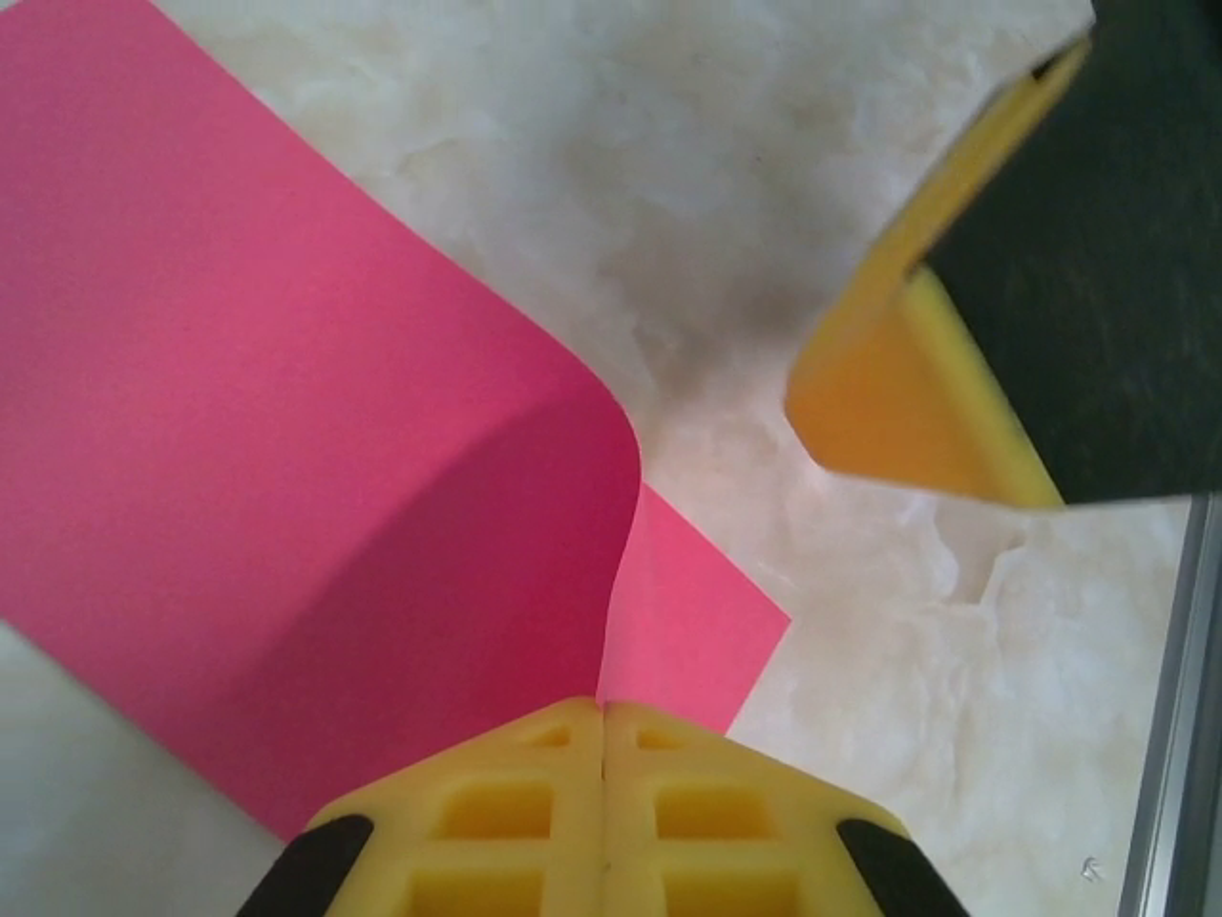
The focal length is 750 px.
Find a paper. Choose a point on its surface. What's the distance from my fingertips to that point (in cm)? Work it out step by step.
Where the fingertips would meet: pixel (605, 739), depth ~ 9.4 cm
Paper: pixel (319, 505), depth ~ 14.0 cm
Ahead = object depth - fingertip depth = 14.0 - 9.4 = 4.6 cm
Right of the fingertips ~ -5.3 cm
Down from the fingertips ~ -2.7 cm
Distance = sqrt(ahead**2 + right**2 + down**2) = sqrt(4.6**2 + (-5.3)**2 + (-2.7)**2) = 7.5 cm
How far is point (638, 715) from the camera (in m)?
0.09
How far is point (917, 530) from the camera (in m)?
0.20
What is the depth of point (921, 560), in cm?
19.2
